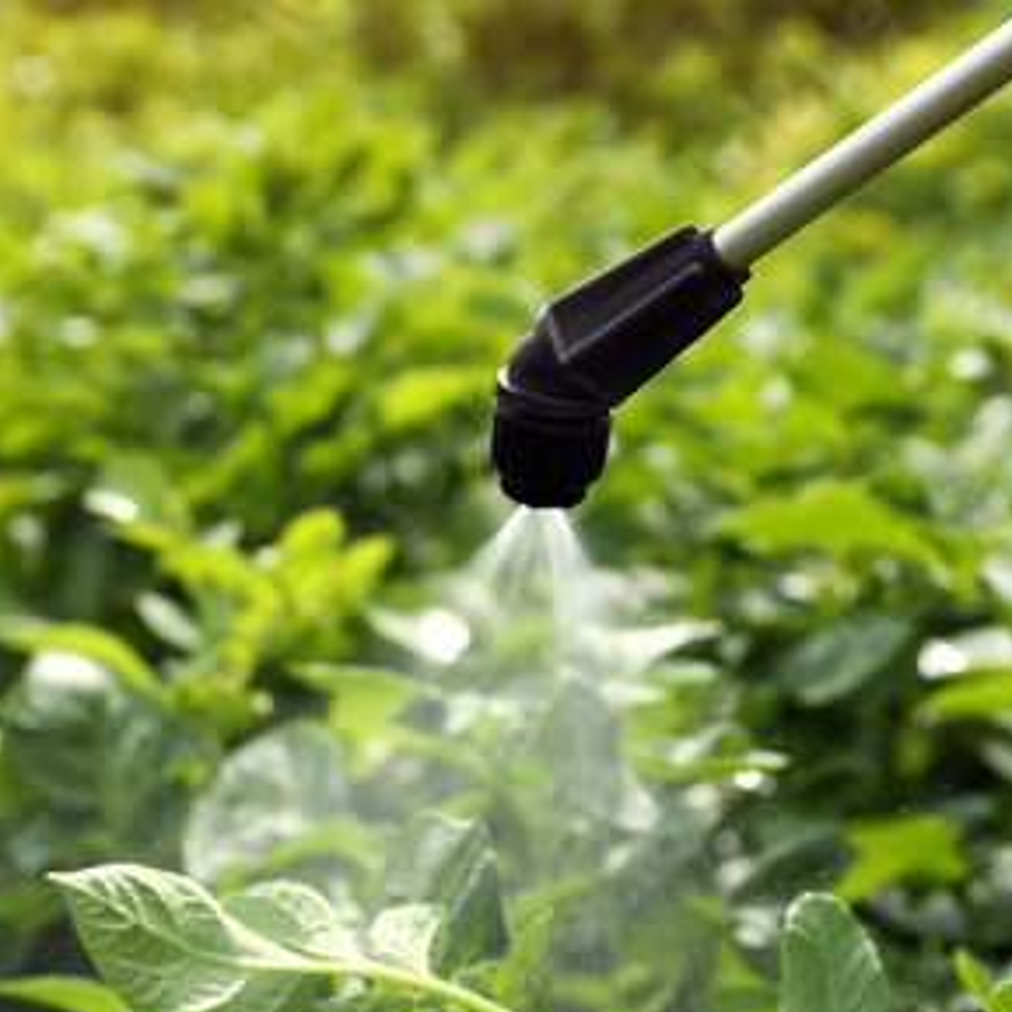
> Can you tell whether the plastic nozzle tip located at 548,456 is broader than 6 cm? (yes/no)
No.
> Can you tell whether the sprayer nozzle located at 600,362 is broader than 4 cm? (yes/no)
No.
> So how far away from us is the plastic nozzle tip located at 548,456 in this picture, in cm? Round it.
53
